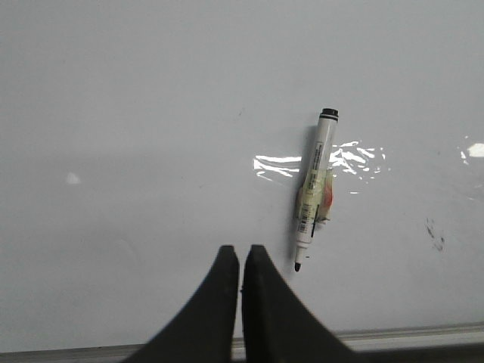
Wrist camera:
can u tell if the white marker is left or right of gripper
=> right
Tool tip moves 30 cm along its heading. Still short of the white marker afterwards? Answer yes or no.
=> no
